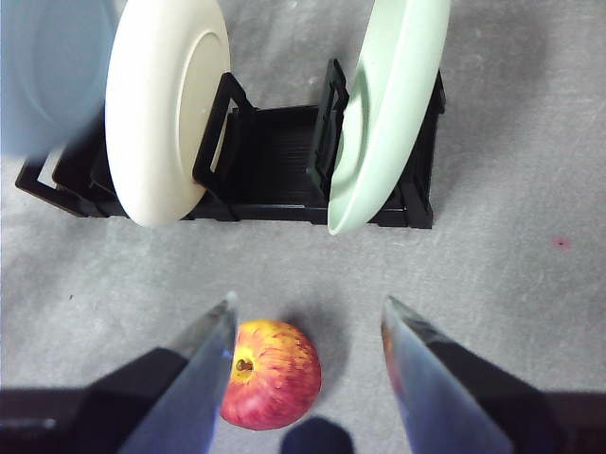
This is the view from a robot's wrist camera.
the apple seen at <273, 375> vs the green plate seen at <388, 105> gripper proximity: The green plate
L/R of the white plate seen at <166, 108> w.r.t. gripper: Left
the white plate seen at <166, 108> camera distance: 27.1 cm
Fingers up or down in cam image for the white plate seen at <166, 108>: Up
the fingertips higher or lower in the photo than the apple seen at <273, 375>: Higher
